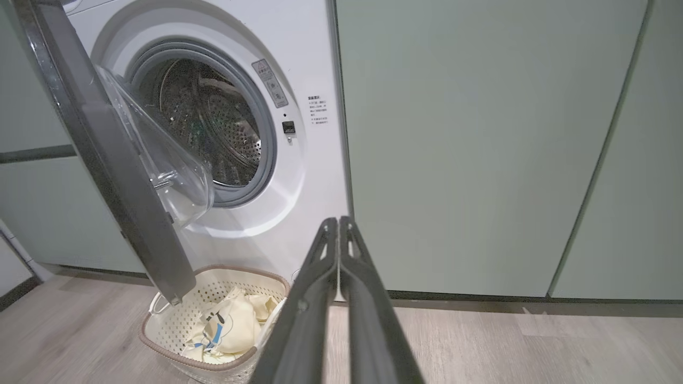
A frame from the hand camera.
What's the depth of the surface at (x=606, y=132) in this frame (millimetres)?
Somewhere near 387 millimetres.
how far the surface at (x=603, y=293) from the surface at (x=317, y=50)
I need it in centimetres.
Looks like 75.2 centimetres.
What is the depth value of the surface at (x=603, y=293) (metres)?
It's 0.528 metres away.
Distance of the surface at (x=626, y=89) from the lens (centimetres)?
35.6 centimetres from the camera.
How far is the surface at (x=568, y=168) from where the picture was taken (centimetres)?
Maybe 42.3 centimetres.
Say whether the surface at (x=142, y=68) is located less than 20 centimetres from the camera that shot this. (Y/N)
N
